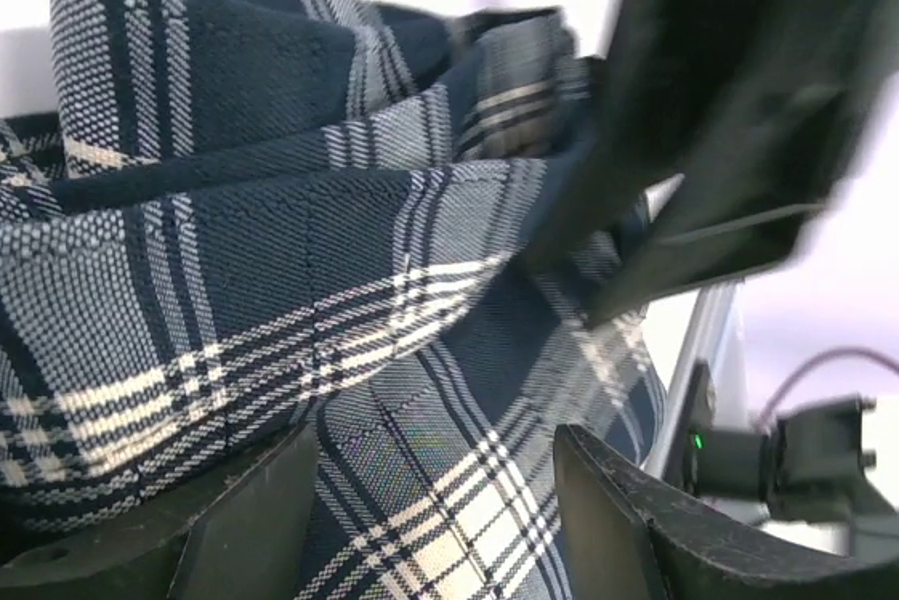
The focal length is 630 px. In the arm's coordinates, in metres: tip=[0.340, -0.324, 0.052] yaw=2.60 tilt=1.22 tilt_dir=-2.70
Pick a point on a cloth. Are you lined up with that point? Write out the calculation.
Cloth: at (239, 300)
Where the gripper would land if it went straight down: (391, 432)
Offset right in the image ≈ -0.048 m
Offset up in the image ≈ 0.028 m
Image right, in the arm's axes = (cos(yaw), sin(yaw)) = (cos(2.60), sin(2.60)) = (-0.857, 0.516)
Image up, in the arm's axes = (-sin(yaw), cos(yaw)) = (-0.516, -0.857)
Move = offset right × image right + offset up × image up = -0.048 × (-0.857, 0.516) + 0.028 × (-0.516, -0.857) = (0.027, -0.049) m
Target = tip + move = (0.340, -0.324) + (0.027, -0.049) = (0.367, -0.373) m
Length of the move = √(0.027² + (-0.049)²) = 0.056 m
Lined up (within 0.02 m)? 0.056 ≥ 0.02, so no
